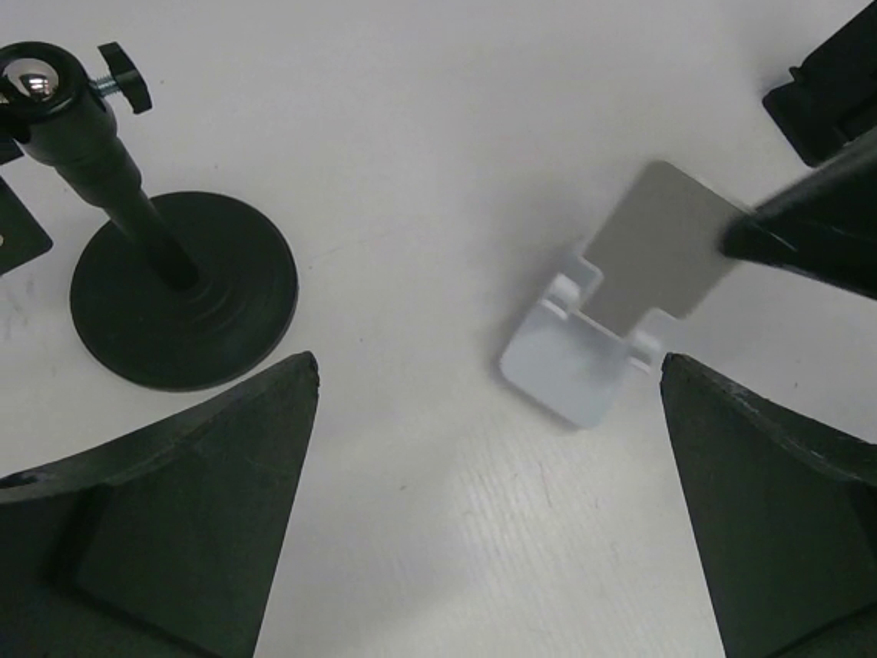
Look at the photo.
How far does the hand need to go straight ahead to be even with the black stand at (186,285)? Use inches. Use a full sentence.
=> The remaining forward travel before the fingers are even with the black stand at (186,285) is 4.6in.
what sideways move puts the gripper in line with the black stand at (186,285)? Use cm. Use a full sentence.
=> Measured sideways from the fingers, the position of the black stand at (186,285) is 15.5cm to the left.
